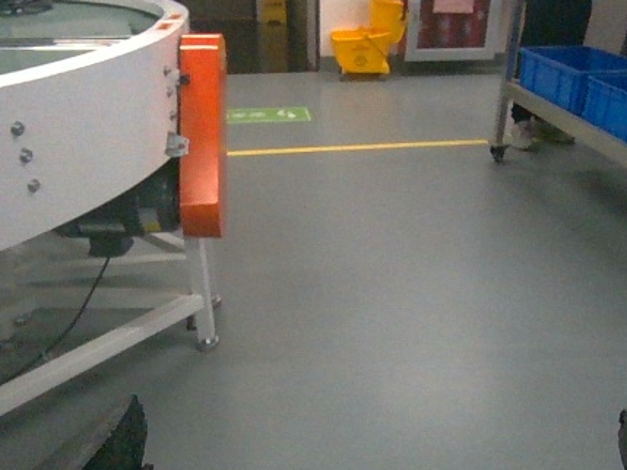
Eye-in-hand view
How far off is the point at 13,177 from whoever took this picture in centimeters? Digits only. 88.9
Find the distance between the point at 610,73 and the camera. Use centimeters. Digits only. 219.0
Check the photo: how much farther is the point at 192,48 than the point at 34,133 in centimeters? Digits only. 34.7
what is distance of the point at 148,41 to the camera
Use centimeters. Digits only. 111.8
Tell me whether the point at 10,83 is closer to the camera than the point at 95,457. no
